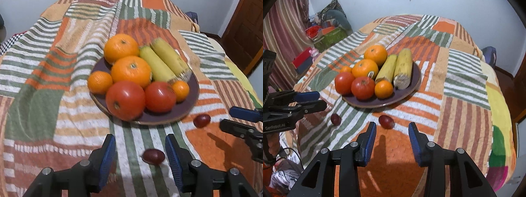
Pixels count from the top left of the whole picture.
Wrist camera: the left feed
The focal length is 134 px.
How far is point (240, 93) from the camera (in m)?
0.27
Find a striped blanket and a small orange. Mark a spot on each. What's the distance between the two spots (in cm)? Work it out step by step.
Striped blanket: pixel (31, 93), depth ≈ 17.7 cm
Small orange: pixel (180, 90), depth ≈ 19.8 cm
Gap in the image plane ≈ 25.2 cm
Depth gap = 19.8 - 17.7 = 2.1 cm
Straight-line distance = sqrt(gap in the image plane^2 + depth gap^2) = sqrt(25.2^2 + 2.1^2) = 25.3 cm
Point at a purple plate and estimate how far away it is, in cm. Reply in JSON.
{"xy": [194, 91], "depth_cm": 22.1}
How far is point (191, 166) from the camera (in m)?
0.07
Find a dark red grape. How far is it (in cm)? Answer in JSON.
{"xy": [153, 156], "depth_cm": 14.8}
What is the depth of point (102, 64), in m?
0.24
